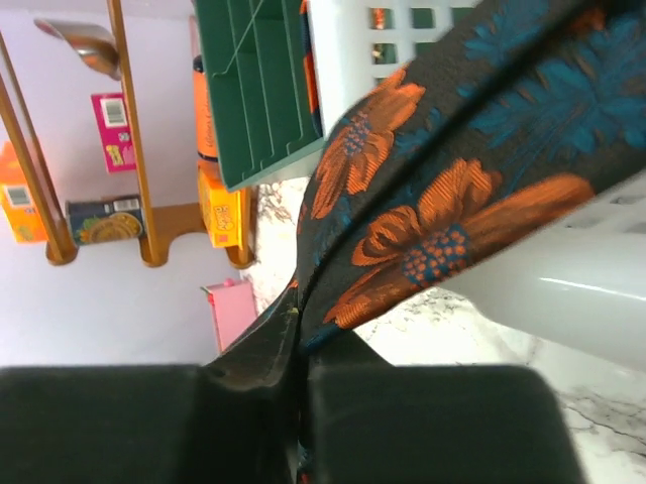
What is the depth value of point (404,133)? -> about 9.0 cm
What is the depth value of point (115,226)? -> about 61.3 cm
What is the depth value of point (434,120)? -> about 8.5 cm
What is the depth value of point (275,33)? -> about 28.9 cm
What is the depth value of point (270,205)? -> about 55.6 cm
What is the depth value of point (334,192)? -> about 10.3 cm
